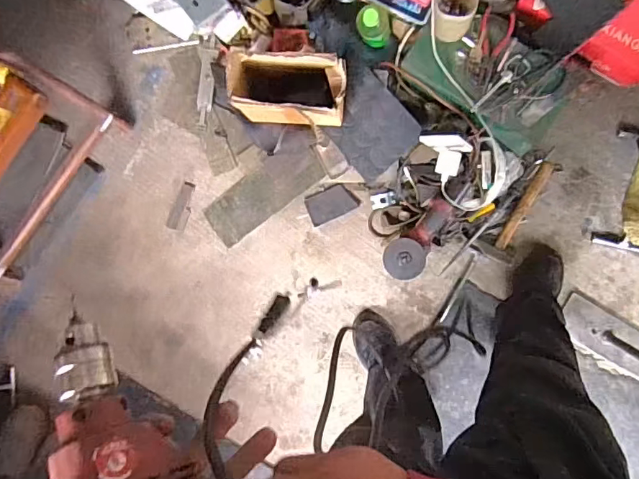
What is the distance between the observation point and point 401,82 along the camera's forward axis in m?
1.07

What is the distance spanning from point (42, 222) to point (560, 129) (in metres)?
1.17

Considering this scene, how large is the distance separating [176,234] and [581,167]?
926 mm

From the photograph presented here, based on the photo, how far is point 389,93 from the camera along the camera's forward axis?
104.1 cm

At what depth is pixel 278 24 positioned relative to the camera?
1088mm

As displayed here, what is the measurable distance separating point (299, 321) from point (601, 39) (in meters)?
0.88

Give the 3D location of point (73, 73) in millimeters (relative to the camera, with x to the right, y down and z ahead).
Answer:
(-552, -375, 1172)

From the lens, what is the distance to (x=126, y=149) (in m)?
1.18

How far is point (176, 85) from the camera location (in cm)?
116.3

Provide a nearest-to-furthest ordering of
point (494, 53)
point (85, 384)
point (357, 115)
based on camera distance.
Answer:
point (85, 384) < point (494, 53) < point (357, 115)

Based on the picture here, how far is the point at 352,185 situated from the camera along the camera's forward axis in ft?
3.80

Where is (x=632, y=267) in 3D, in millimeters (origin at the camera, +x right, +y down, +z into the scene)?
(710, 63, 1120)

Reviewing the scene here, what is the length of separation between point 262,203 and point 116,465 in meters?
0.91

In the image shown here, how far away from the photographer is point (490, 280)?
45.14 inches

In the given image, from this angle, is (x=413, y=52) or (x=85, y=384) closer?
(x=85, y=384)

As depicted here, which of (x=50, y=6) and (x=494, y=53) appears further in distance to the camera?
(x=50, y=6)

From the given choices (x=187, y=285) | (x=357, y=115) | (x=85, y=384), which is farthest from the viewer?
(x=187, y=285)

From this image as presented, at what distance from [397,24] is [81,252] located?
0.87 meters

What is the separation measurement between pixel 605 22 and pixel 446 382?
2.702 ft

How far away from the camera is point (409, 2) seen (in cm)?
95.1

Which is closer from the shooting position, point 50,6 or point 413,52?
point 413,52

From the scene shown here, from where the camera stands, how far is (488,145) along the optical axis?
41.81 inches

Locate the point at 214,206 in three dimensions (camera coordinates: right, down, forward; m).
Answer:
(-0.240, -0.077, 1.176)
